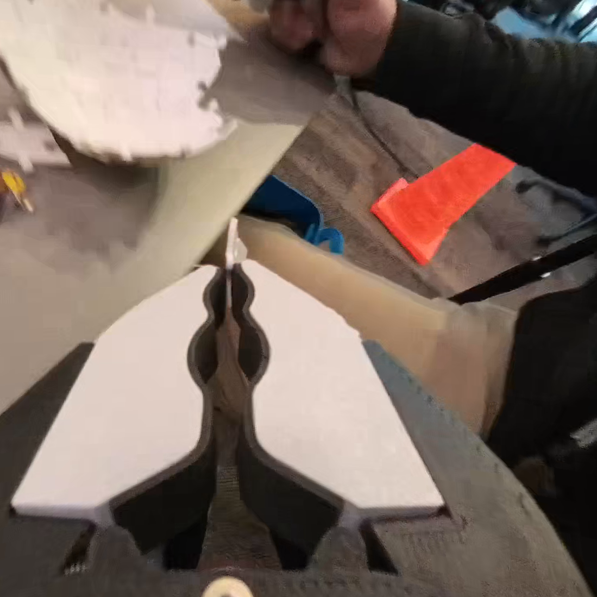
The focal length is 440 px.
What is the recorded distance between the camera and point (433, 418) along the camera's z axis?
8.1cm

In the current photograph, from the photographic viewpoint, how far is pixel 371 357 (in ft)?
0.308

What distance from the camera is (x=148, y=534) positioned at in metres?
0.066

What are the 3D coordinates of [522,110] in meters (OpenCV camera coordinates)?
(0.188, -0.164, 0.421)

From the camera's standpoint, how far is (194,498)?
6.9cm

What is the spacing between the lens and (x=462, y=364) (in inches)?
14.99

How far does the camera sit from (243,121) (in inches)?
12.35

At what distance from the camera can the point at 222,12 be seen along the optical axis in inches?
14.23

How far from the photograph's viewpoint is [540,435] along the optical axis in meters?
0.303

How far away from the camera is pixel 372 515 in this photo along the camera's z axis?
6.4 cm
